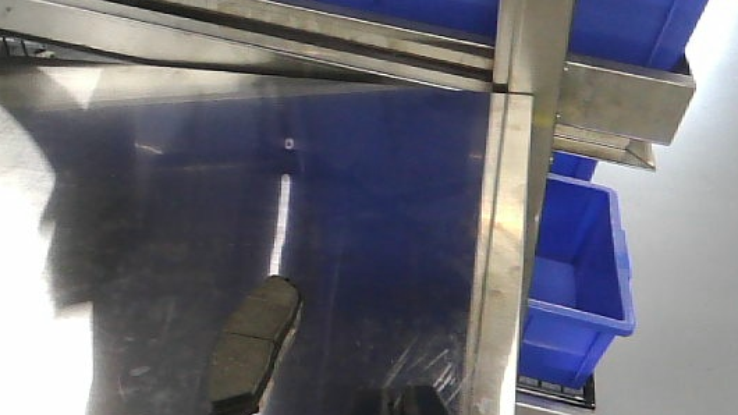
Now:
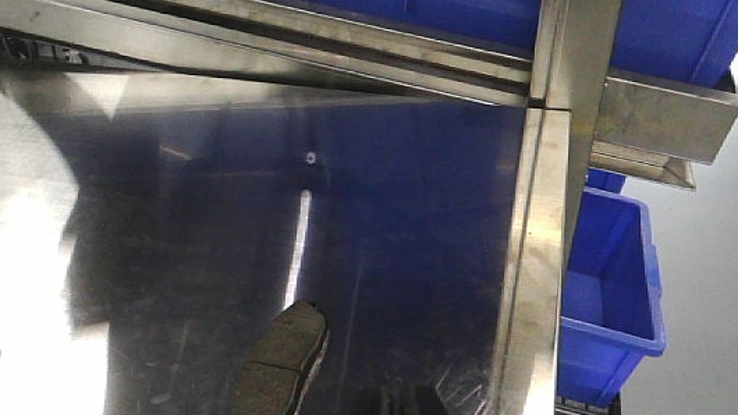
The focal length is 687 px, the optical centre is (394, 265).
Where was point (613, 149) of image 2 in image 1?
[575, 133]
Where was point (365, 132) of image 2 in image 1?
[335, 119]
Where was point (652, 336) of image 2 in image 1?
[622, 316]
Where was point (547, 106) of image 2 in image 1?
[510, 90]
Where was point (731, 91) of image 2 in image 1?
[686, 73]
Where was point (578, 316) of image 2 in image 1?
[552, 300]
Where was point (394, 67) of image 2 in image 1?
[362, 56]
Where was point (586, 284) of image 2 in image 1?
[561, 271]
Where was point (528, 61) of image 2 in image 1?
[491, 48]
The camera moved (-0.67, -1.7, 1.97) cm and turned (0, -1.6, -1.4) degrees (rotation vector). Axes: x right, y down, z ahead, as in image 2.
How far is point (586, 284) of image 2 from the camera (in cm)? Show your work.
In image 1: (561, 271)
Lens distortion: small
Without the rotation = (561, 271) rotated by (0, 1.6, 1.4) degrees = (581, 275)
Disparity in y = 275 - 284 = -9 px, too small to triangulate
Estimated depth: about 128.3 cm
